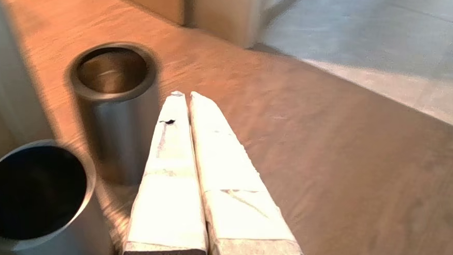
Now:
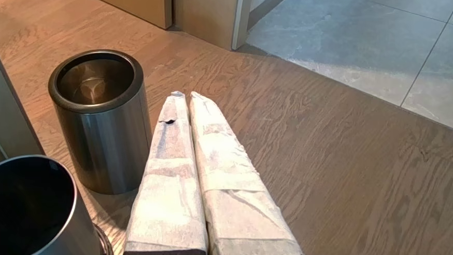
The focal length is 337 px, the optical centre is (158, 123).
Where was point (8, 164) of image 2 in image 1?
[25, 151]
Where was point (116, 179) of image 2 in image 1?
[129, 170]
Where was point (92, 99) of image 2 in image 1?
[109, 91]
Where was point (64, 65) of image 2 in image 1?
[81, 56]
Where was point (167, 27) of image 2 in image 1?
[183, 23]
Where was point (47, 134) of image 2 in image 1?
[63, 124]
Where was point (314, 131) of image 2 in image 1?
[327, 131]
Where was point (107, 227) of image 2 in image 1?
[118, 217]
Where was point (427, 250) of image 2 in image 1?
[439, 253]
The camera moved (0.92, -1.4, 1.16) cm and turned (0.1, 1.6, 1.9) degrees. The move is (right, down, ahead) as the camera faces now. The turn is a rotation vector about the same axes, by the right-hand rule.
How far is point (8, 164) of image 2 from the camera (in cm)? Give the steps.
In image 1: (25, 151)
Lens distortion: small
Without the rotation = (25, 151) rotated by (-0.1, -1.6, -1.9) degrees = (15, 157)
Disparity in x = 15 - 8 = 7 px, too small to triangulate
Depth ≈ 59.1 cm
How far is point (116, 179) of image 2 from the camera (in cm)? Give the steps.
In image 1: (129, 170)
Lens distortion: small
Without the rotation = (129, 170) rotated by (-0.1, -1.6, -1.9) degrees = (121, 172)
Disparity in y = 172 - 179 = -7 px, too small to triangulate
Depth ≈ 83.8 cm
